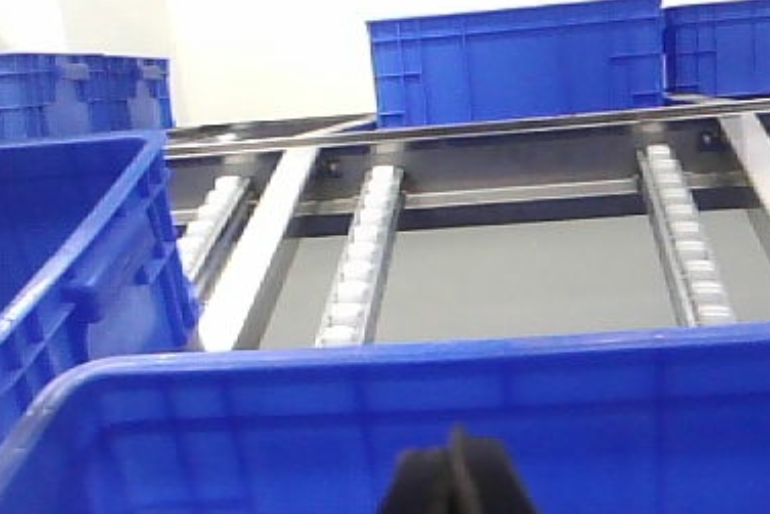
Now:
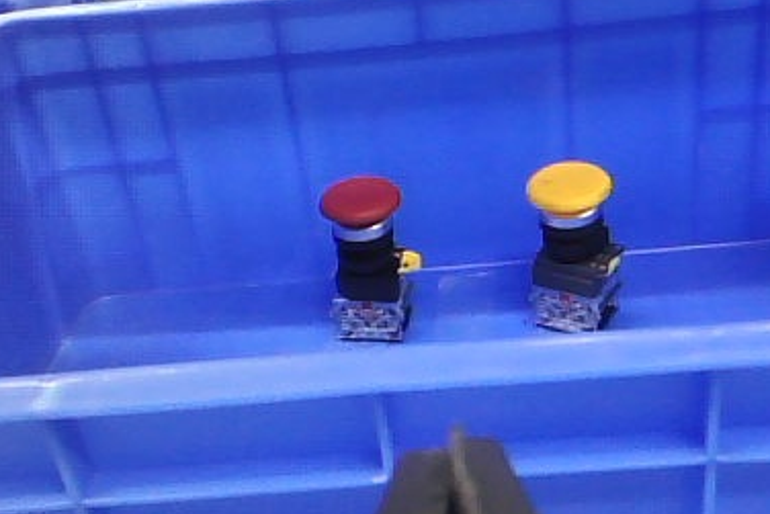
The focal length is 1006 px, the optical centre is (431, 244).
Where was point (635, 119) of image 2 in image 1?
[731, 481]
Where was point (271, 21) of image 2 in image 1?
[353, 383]
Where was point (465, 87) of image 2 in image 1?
[552, 446]
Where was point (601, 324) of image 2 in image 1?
out of view
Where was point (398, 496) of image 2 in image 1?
on the gripper
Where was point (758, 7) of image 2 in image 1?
out of view
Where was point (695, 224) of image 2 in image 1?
out of view
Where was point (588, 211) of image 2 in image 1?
out of view
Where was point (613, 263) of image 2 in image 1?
out of view
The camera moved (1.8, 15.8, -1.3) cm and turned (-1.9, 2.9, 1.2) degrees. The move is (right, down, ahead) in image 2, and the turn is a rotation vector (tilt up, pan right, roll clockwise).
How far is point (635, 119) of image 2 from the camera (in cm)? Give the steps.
Match in image 1: (731, 481)
Lens distortion: small
Without the rotation = (731, 481) rotated by (1.9, -2.9, -1.2) degrees = (679, 437)
Shift in y = 437 − 119 = 318 px
Pixels from centre = 437 − 244 = 193 px
Depth = (focal length × move down − pixels from centre × move ahead) / shift = (1006 × 15.8 − 193 × (-1.3)) / 318 = (15894.8 − (-250.9)) / 318 = 16145.7 / 318 = 50.8 cm
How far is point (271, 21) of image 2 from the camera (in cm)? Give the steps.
Match in image 1: (353, 383)
Lens distortion: small
Without the rotation = (353, 383) rotated by (1.9, -2.9, -1.2) degrees = (305, 352)
Shift in y = 352 − 21 = 331 px
Pixels from centre = 352 − 244 = 108 px
Depth = (focal length × move down − pixels from centre × move ahead) / shift = (1006 × 15.8 − 108 × (-1.3)) / 331 = (15894.8 − (-140.4)) / 331 = 16035.2 / 331 = 48.4 cm
